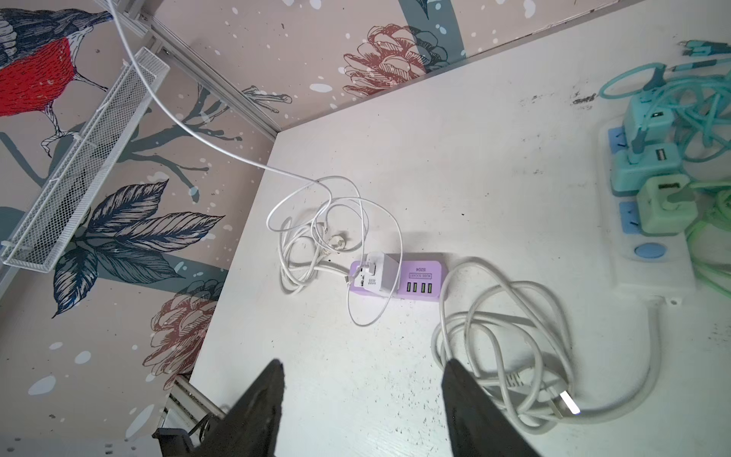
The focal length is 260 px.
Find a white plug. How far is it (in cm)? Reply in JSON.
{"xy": [379, 269], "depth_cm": 34.9}
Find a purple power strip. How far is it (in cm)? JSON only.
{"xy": [422, 273], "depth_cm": 36.4}
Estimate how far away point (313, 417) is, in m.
0.41
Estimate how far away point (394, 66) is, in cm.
59.1
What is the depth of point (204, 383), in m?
0.60
